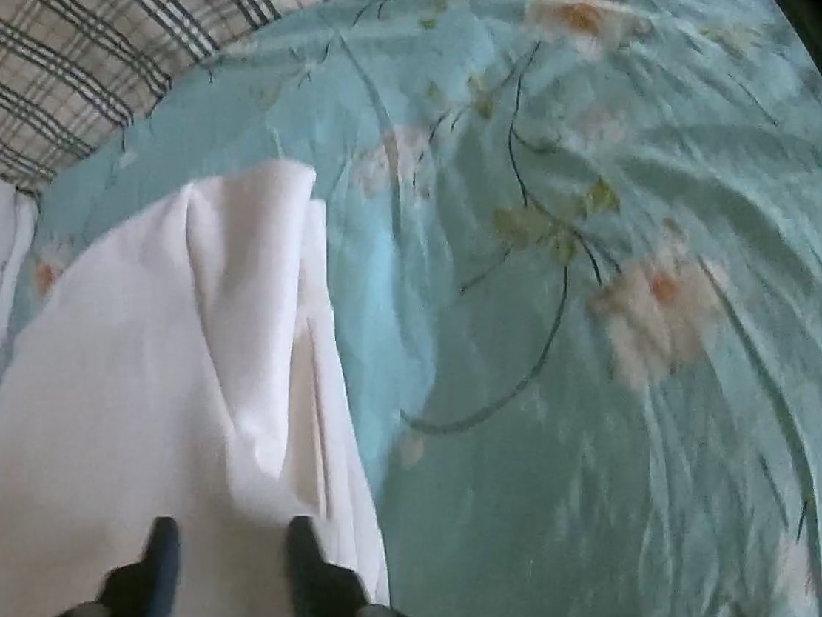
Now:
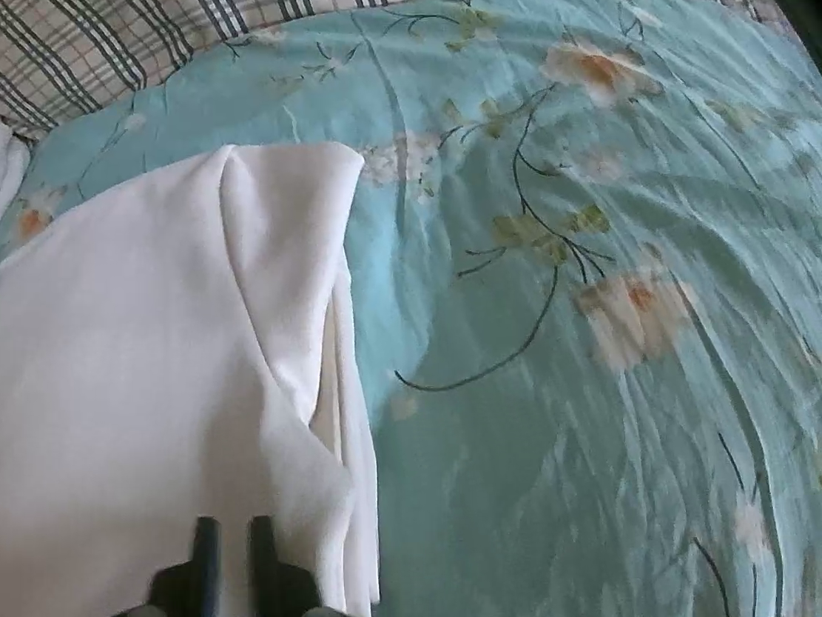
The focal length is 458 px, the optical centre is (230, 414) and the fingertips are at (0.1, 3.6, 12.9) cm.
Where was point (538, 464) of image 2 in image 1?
[551, 513]
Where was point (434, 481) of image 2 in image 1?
[441, 539]
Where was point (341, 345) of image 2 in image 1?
[321, 385]
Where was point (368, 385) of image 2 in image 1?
[371, 430]
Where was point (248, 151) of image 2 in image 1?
[208, 186]
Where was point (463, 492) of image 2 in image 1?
[470, 552]
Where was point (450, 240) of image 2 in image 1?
[450, 247]
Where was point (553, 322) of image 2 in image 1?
[566, 335]
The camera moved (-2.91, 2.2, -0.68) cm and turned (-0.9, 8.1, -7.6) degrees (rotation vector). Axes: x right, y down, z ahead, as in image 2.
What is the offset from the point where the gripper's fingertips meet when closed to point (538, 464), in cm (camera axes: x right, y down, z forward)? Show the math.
Same point in image 1: (551, 513)
Lens distortion: noticeable, but triangulation still works here
With the camera's turn undone = (551, 513) rotated by (0.9, -8.1, 7.6) degrees = (448, 532)
Disparity in x = 448 − 538 = -90 px
Pixels from centre = 448 − 230 = 218 px
Depth = (focal length × move right − pixels from centre × move ahead) / disparity = (458 × (-2.91) − 218 × (-0.68)) / (-90) = (-1332.78 − (-148.24)) / (-90) = -1184.54 / (-90) = 13.2 cm
Right of the camera ≈ 10.7 cm
Down from the camera ≈ 1.7 cm
From the fingertips = (right, down, depth) − fingertips = (10.7, 1.7, 13.2) − (0.1, 3.6, 12.9) = (10.6, -1.9, 0.3) cm
Is that point where the fingertips would close? no
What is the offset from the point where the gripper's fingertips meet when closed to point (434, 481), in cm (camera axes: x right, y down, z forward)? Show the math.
Same point in image 1: (441, 539)
Lens distortion: noticeable, but triangulation still works here
With the camera's turn undone = (441, 539) rotated by (0.9, -8.1, 7.6) degrees = (350, 547)
Disparity in x = 350 − 434 = -84 px
Pixels from centre = 350 − 230 = 120 px
Depth = (focal length × move right − pixels from centre × move ahead) / disparity = (458 × (-2.91) − 120 × (-0.68)) / (-84) = (-1332.78 − (-81.6)) / (-84) = -1251.18 / (-84) = 14.9 cm
Right of the camera ≈ 7.2 cm
Down from the camera ≈ 2.4 cm
From the fingertips = (right, down, depth) − fingertips = (7.2, 2.4, 14.9) − (0.1, 3.6, 12.9) = (7.1, -1.2, 2.0) cm
Is that point where the fingertips would close? no
